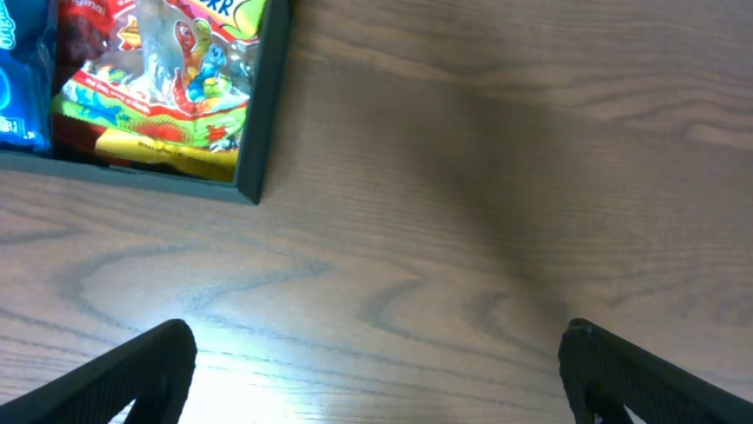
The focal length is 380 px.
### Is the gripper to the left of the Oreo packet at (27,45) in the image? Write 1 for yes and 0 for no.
0

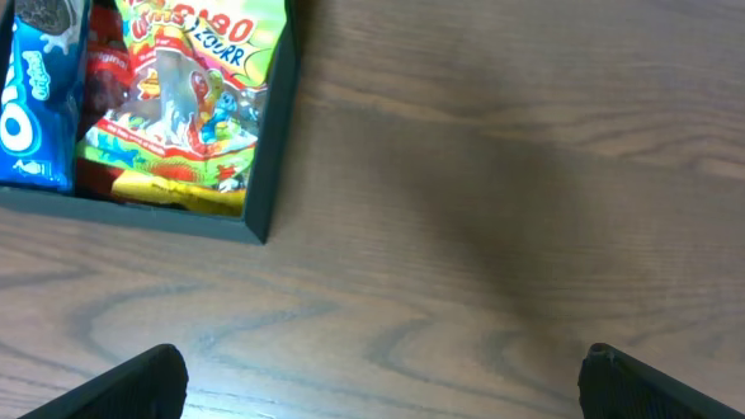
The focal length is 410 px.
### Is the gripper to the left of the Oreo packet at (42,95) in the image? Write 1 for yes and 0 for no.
0

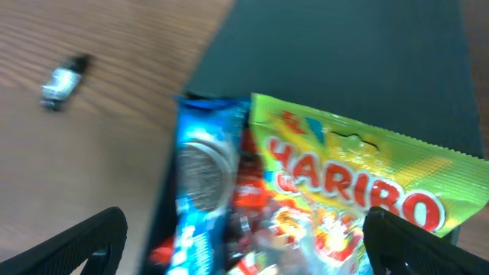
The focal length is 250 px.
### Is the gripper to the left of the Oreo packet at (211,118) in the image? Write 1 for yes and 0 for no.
0

